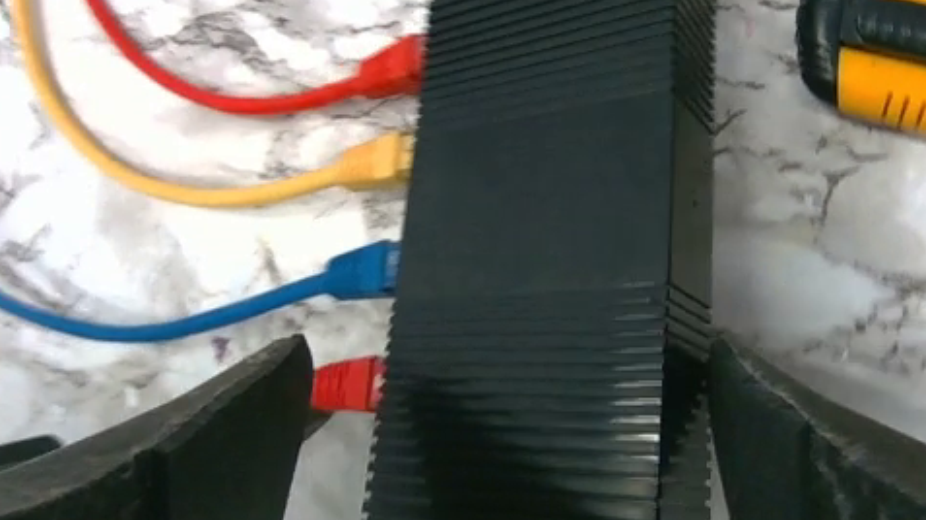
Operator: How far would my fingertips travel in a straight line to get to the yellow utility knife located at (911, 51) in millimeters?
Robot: The fingertips are 104 mm from the yellow utility knife located at (911, 51).
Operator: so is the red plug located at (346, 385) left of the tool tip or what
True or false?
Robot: True
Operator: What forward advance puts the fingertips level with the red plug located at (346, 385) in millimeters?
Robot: The red plug located at (346, 385) is 12 mm ahead.
